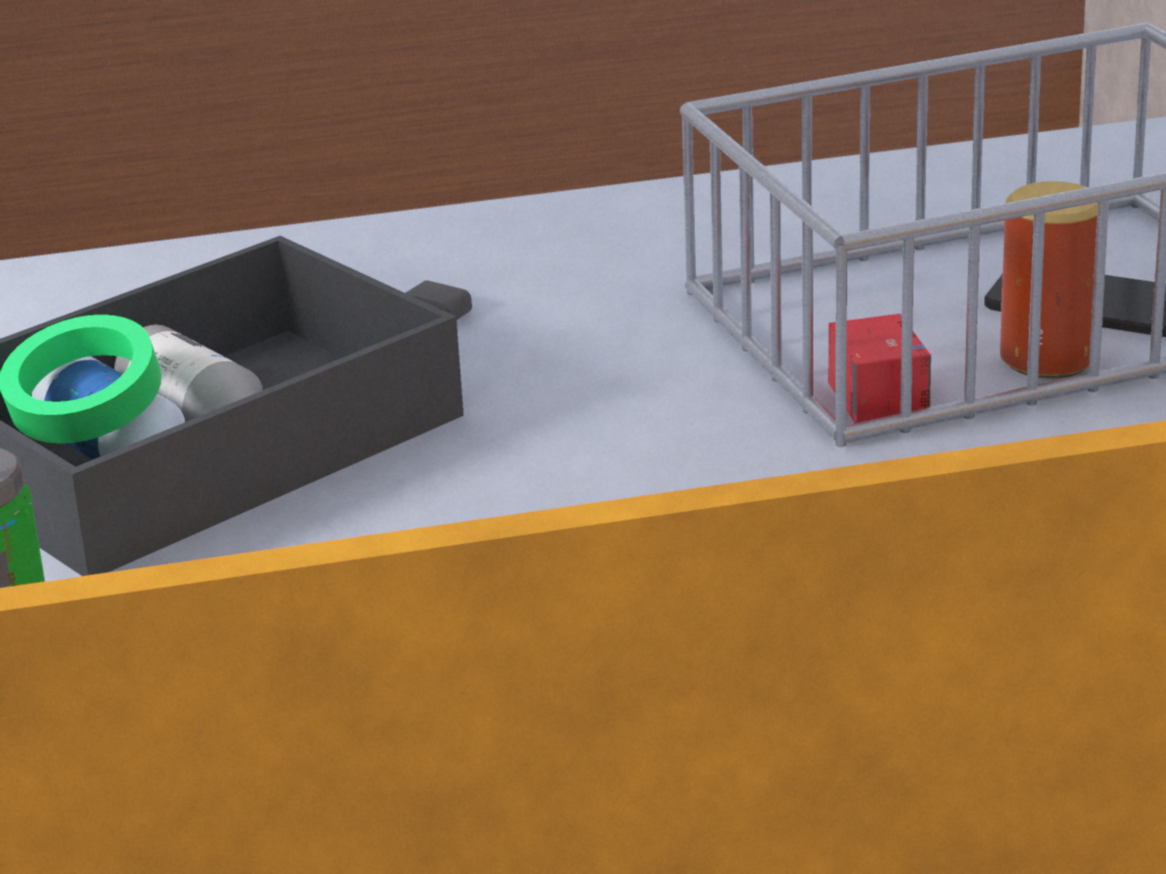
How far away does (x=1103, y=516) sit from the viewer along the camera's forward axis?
1.235m

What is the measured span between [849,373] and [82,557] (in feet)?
1.697

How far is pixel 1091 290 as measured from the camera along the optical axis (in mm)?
1740

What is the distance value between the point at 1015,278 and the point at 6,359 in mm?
682

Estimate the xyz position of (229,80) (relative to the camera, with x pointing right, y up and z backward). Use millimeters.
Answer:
(-609, 616, -4433)

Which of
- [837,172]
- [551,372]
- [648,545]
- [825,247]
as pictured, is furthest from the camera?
[837,172]

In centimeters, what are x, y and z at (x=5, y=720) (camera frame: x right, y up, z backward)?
(-26.0, -12.8, -115.9)

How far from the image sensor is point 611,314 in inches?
74.27

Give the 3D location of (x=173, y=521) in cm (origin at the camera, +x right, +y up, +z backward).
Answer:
(-25.7, -5.3, -161.2)

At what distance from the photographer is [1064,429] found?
1.699 metres

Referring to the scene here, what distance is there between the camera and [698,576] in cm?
120.2

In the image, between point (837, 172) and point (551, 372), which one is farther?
point (837, 172)

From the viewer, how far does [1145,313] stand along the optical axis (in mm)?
1830

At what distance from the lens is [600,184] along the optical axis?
3.945 m

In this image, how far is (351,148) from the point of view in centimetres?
412.7

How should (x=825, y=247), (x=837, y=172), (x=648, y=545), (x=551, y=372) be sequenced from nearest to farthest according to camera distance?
(x=648, y=545) < (x=551, y=372) < (x=825, y=247) < (x=837, y=172)

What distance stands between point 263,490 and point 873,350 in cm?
41.3

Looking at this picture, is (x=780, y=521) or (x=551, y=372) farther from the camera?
(x=551, y=372)

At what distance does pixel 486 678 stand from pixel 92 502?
447mm

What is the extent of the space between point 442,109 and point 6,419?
258.6 cm

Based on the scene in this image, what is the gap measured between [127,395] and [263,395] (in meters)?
0.087

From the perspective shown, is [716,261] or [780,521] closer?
[780,521]

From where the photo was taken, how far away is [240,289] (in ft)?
6.025
